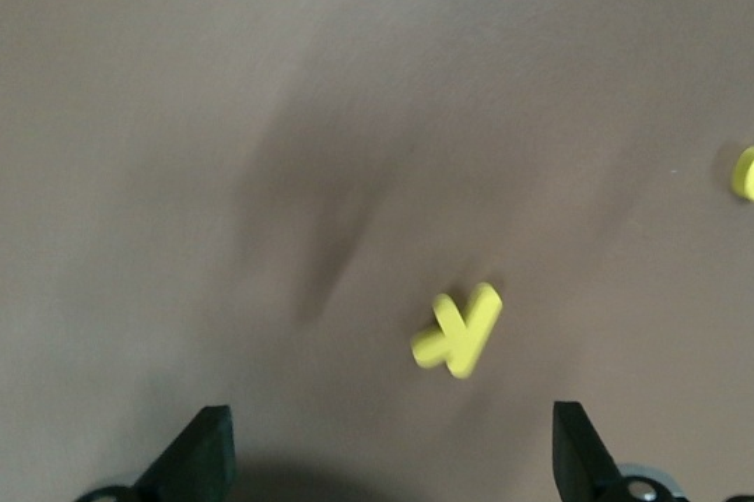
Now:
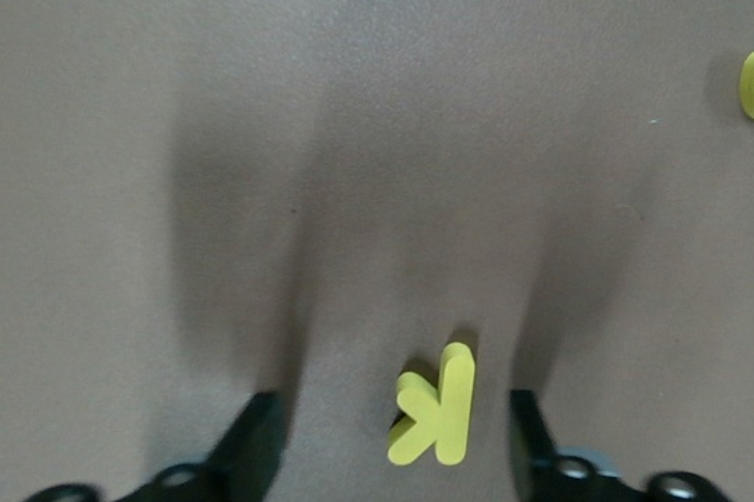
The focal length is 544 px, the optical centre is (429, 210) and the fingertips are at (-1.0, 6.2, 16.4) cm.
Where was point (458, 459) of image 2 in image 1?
[465, 372]
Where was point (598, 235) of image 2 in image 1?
[611, 239]
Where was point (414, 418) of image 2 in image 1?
[443, 331]
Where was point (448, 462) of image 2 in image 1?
[456, 372]
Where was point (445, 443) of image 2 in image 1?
[459, 358]
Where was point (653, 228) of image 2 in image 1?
[651, 245]
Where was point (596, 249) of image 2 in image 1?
[607, 248]
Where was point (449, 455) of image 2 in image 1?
[458, 367]
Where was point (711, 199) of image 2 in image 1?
[693, 239]
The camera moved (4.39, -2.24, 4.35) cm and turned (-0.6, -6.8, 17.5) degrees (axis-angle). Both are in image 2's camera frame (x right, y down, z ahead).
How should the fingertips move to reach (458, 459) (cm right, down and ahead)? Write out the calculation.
Match in image 1: (465, 372)
Lens distortion: small
Without the rotation = (465, 372) rotated by (0.6, 6.8, -17.5) degrees = (577, 341)
Parallax in x = 577 - 458 = 119 px
Pixels from centre = 577 - 429 = 148 px
Depth = (focal length * move right - pixels from centre * move ahead) / parallax = (544 * 4.39 - 148 * 4.35) / 119 = (2388.16 - 643.8) / 119 = 1744.36 / 119 = 14.7 cm
Right of the camera = (x - centre x) * depth / focal length = (458 - 429) * 14.7 / 544 = 0.8 cm
Down from the camera = (y - centre y) * depth / focal length = (459 - 210) * 14.7 / 544 = 6.7 cm
Offset = (right, down, depth) - fingertips = (0.8, 6.7, 14.7) - (-1.0, 6.2, 16.4) = (1.8, 0.5, -1.7) cm
Between the fingers? yes
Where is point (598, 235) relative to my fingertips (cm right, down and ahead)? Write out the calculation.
Match in image 1: (611, 239)
Lens distortion: small
Without the rotation = (611, 239) rotated by (0.6, 6.8, -17.5) degrees = (685, 166)
Parallax in x = 685 - 598 = 87 px
Pixels from centre = 685 - 429 = 256 px
Depth = (focal length * move right - pixels from centre * move ahead) / parallax = (544 * 4.39 - 256 * 4.35) / 87 = (2388.16 - 1113.6) / 87 = 1274.56 / 87 = 14.7 cm
Right of the camera = (x - centre x) * depth / focal length = (598 - 429) * 14.7 / 544 = 4.6 cm
Down from the camera = (y - centre y) * depth / focal length = (235 - 210) * 14.7 / 544 = 0.7 cm
Offset = (right, down, depth) - fingertips = (4.6, 0.7, 14.7) - (-1.0, 6.2, 16.4) = (5.6, -5.5, -1.7) cm
Between the fingers? no
